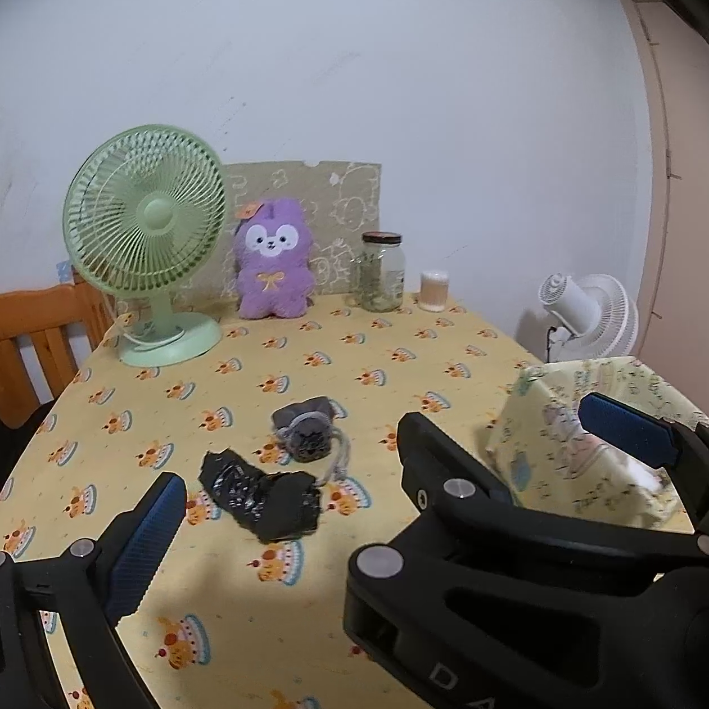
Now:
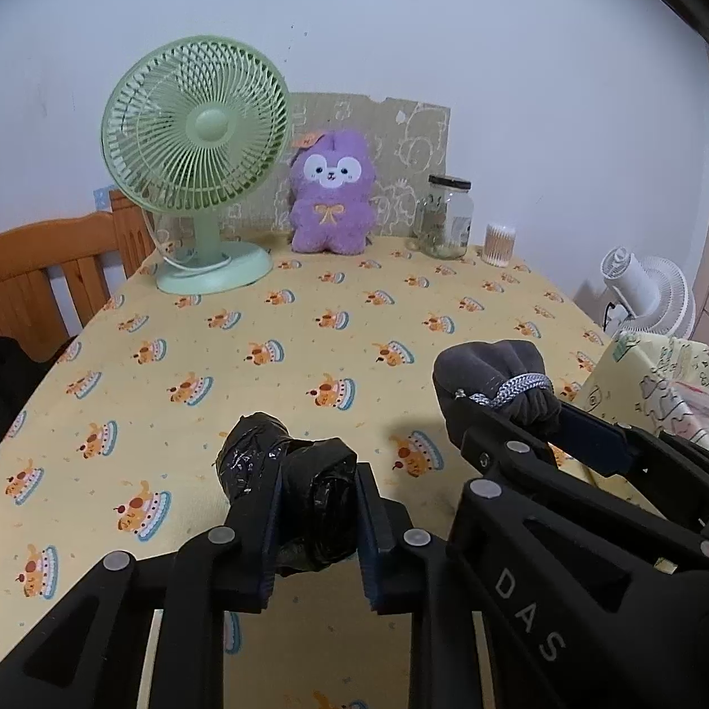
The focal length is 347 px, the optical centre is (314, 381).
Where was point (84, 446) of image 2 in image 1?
[69, 507]
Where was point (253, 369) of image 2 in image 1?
[207, 434]
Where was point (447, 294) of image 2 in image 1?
[381, 347]
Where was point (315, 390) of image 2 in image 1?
[260, 450]
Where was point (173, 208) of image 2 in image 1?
[129, 290]
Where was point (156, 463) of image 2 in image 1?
hidden
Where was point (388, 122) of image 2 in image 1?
[322, 185]
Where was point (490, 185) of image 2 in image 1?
[423, 233]
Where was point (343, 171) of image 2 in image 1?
[282, 239]
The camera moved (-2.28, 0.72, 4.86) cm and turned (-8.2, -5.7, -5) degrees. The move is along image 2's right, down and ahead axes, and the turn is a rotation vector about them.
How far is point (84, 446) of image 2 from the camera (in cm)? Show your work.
In image 1: (69, 507)
Lens distortion: too large to triangulate
Estimated depth ≈ 22.5 cm
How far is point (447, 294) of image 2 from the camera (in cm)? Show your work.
In image 1: (381, 347)
Lens distortion: too large to triangulate
Estimated depth ≈ 42.3 cm
